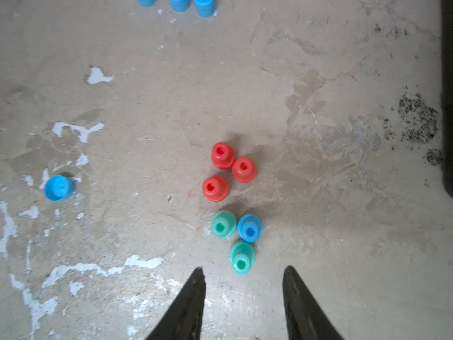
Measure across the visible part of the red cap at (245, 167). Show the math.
True size ~ 2.4 cm
Edge pixels: (238, 181), (250, 159)
Size in the image = sqrt((250 - 238)**2 + (181 - 159)**2) = 25 px
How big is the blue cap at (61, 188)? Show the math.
True size ~ 3.0 cm
Edge pixels: (45, 186), (73, 190)
Size in the image = sqrt((73 - 45)**2 + (190 - 186)**2) = 28 px
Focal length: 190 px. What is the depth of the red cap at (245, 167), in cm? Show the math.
Distance from the camera = focal length * true size / size in the image = 190 * 2.4 / 25 = 18.2 cm
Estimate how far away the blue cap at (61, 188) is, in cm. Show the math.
Distance from the camera = focal length * true size / size in the image = 190 * 3.0 / 28 = 20.4 cm
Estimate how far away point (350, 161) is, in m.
0.217
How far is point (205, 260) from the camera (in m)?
0.204
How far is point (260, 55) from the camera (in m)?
0.236
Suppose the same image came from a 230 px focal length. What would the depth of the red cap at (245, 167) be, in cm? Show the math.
Distance from the camera = focal length * true size / size in the image = 230 * 2.4 / 25 = 22.1 cm
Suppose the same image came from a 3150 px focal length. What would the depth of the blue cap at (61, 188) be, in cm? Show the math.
Distance from the camera = focal length * true size / size in the image = 3150 * 3.0 / 28 = 337.5 cm
